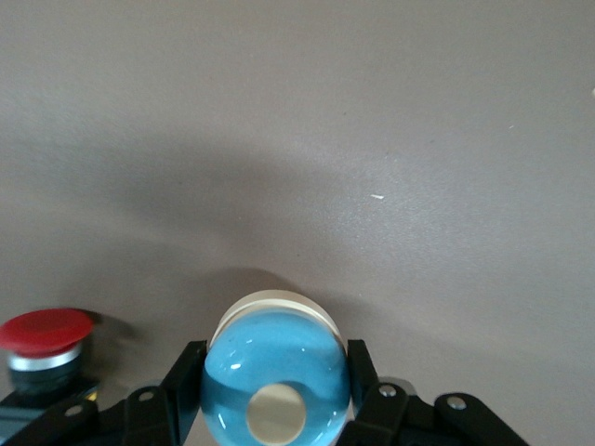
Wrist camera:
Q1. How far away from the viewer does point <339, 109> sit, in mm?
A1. 187

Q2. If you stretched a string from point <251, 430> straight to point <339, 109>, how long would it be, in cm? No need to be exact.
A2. 15

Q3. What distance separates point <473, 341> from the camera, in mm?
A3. 197

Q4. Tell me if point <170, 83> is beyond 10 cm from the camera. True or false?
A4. true

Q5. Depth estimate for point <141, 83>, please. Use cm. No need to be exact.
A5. 18

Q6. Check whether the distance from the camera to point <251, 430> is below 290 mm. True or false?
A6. true

